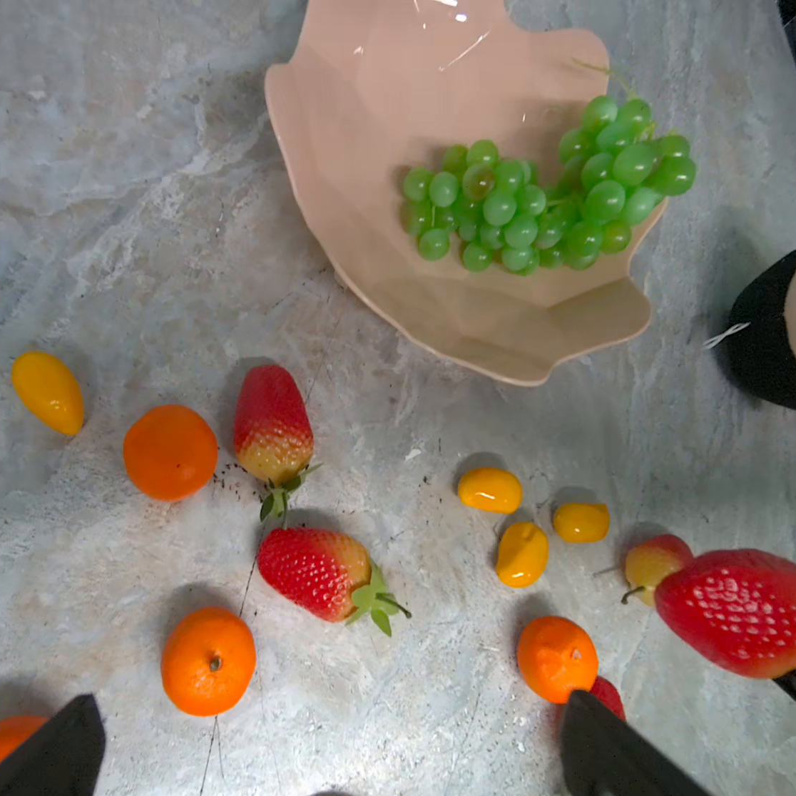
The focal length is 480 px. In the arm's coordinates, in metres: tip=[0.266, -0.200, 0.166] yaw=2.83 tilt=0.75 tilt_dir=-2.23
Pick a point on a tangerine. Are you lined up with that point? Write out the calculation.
Tangerine: pixel (207, 662)
Going straight down, the gripper lands at: (243, 622)
Error right in the image ≈ -0.015 m
Error up in the image ≈ -0.014 m
Image right, in the arm's axes = (cos(yaw), sin(yaw)) = (cos(2.83), sin(2.83)) = (-0.952, 0.307)
Image up, in the arm's axes = (-sin(yaw), cos(yaw)) = (-0.307, -0.952)
Move = error right × image right + error up × image up = -0.015 × (-0.952, 0.307) + (-0.014) × (-0.307, -0.952) = (0.019, 0.009) m
Target = tip + move = (0.266, -0.200) + (0.019, 0.009) = (0.285, -0.191) m
Distance to move = √(0.019² + 0.009²) = 0.021 m
Lined up (within 0.02 m)? 0.021 ≥ 0.02, so no
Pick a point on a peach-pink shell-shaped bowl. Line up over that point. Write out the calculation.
Peach-pink shell-shaped bowl: pixel (290, 149)
Going straight down, the gripper lands at: (243, 622)
Error right in the image ≈ 0.010 m
Error up in the image ≈ 0.208 m
Image right, in the arm's axes = (cos(yaw), sin(yaw)) = (cos(2.83), sin(2.83)) = (-0.952, 0.307)
Image up, in the arm's axes = (-sin(yaw), cos(yaw)) = (-0.307, -0.952)
Move = error right × image right + error up × image up = 0.010 × (-0.952, 0.307) + 0.208 × (-0.307, -0.952) = (-0.073, -0.195) m
Target = tip + move = (0.266, -0.200) + (-0.073, -0.195) = (0.193, -0.395) m
Distance to move = √((-0.073)² + (-0.195)²) = 0.208 m
Already lined up (within 0.02 m)? 0.208 ≥ 0.02, so no
